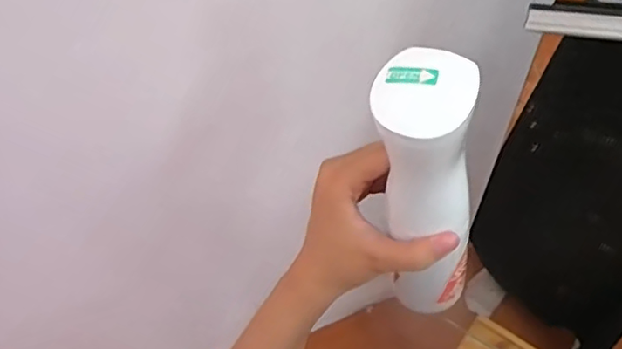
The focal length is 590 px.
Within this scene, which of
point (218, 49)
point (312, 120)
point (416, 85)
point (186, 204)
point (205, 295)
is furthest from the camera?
point (205, 295)

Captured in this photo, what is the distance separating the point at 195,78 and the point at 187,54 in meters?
0.041

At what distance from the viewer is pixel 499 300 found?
5.160 ft

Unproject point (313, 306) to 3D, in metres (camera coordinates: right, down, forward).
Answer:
(0.003, 0.086, 0.391)

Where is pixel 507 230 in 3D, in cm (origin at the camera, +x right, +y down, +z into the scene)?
(54.2, 15.6, 157.6)

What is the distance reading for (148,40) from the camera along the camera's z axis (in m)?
0.545

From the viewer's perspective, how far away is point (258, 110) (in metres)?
0.687

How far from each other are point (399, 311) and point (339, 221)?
1257 mm

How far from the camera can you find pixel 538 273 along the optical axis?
1517mm

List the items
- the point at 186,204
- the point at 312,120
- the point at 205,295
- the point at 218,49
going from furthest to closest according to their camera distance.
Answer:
the point at 205,295, the point at 186,204, the point at 312,120, the point at 218,49

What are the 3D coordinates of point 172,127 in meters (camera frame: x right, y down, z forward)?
(-0.142, -0.049, 0.677)

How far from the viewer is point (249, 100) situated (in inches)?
26.39

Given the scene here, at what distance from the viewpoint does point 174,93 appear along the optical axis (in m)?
0.629

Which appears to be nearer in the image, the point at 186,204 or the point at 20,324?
the point at 186,204

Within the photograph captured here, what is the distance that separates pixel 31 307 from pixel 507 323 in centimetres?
113.4

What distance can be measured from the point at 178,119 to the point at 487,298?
1185mm

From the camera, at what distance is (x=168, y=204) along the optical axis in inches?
31.28

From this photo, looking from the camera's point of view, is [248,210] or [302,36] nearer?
[302,36]

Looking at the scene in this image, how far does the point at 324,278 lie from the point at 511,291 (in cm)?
132.4

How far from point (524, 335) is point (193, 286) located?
3.173ft

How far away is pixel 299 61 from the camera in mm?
628

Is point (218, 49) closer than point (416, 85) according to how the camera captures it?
No

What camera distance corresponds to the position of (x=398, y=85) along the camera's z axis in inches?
11.24
